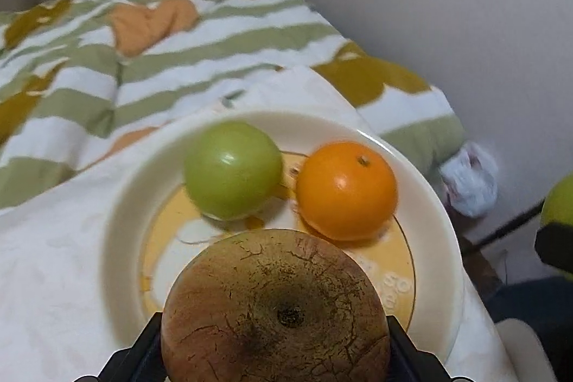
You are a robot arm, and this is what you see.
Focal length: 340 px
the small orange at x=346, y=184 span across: 5.6 cm
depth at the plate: 18.8 cm
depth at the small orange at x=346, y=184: 16.4 cm
